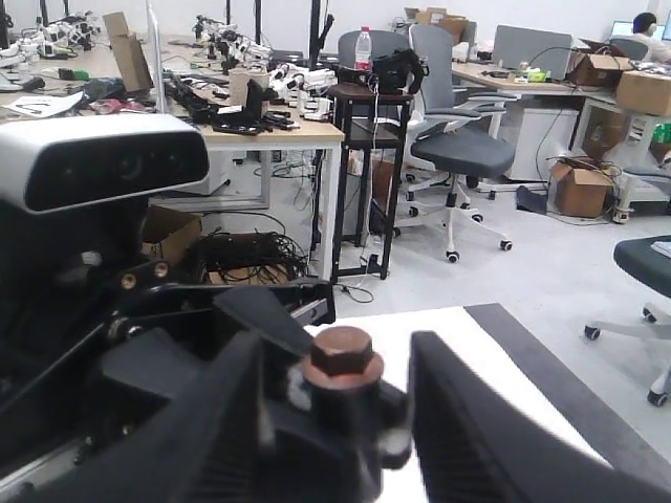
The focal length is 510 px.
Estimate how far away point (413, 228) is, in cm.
285.7
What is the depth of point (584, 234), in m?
2.956
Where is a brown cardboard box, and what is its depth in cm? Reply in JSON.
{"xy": [644, 93], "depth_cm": 291.9}
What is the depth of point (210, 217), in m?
2.763
